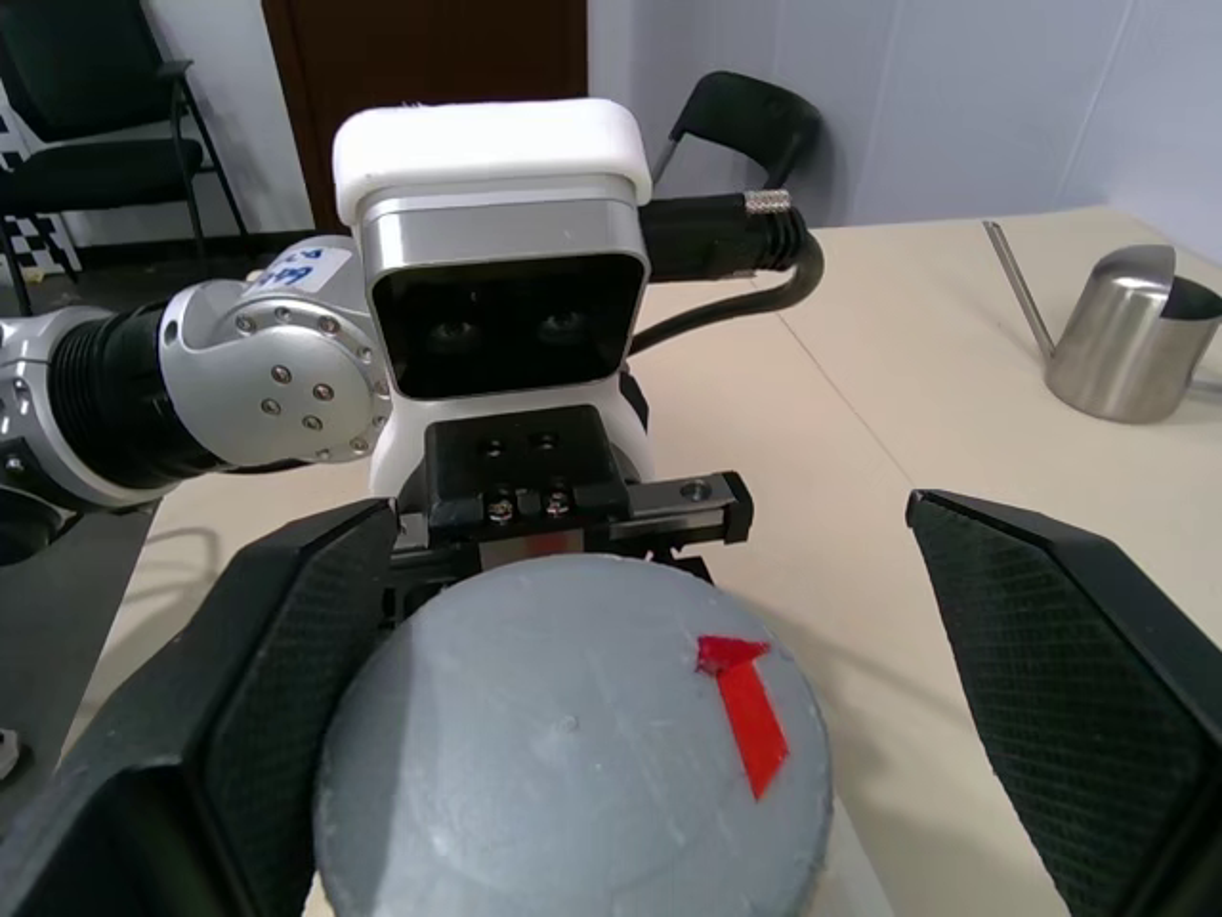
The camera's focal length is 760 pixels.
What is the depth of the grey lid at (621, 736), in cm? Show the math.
True size ~ 4.7 cm
Edges: (329, 736), (825, 736)
Apparent size = 825 - 329 = 496 px
Depth = focal length * true size / apparent size = 760 * 4.7 / 496 = 7.2 cm
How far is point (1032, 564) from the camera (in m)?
0.075
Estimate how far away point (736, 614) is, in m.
0.081
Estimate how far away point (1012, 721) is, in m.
0.078
